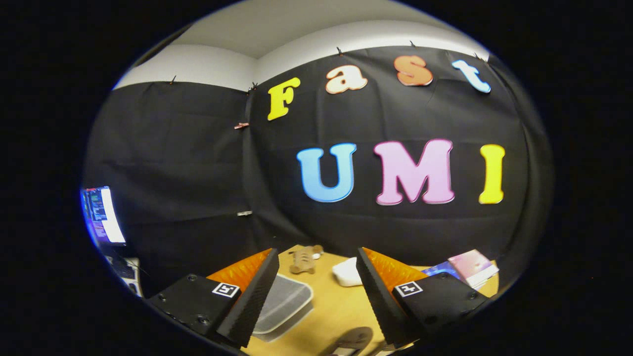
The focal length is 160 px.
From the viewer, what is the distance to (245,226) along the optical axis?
1.087 m

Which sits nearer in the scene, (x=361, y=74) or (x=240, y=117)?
(x=361, y=74)

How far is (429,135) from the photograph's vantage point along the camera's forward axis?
57.9 cm

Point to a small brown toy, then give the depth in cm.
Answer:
(303,260), 67.7 cm

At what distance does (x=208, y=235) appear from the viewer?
84.7 cm

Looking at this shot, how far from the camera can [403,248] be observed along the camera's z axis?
26.79 inches

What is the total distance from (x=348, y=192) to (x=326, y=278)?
48.8 centimetres

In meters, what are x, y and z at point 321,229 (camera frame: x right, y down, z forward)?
(-0.002, 0.306, 0.936)

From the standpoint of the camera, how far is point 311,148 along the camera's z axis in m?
0.912

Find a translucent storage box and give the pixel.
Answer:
(285,303)

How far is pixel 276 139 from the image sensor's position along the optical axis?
106.4 cm

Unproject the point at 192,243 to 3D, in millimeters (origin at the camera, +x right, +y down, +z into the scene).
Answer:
(-834, 438, 734)

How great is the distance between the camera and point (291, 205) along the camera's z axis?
3.428 feet

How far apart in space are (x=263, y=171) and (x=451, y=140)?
120.3 cm

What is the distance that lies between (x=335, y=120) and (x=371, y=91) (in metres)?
0.277

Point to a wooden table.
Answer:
(336, 306)

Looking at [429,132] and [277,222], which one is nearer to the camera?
[429,132]

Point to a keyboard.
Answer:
(123, 271)

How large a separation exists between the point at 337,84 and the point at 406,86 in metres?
0.399

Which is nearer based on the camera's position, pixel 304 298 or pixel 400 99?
pixel 304 298

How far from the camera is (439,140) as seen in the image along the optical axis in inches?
21.82

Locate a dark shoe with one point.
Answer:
[352,339]

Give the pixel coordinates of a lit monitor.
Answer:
(101,215)
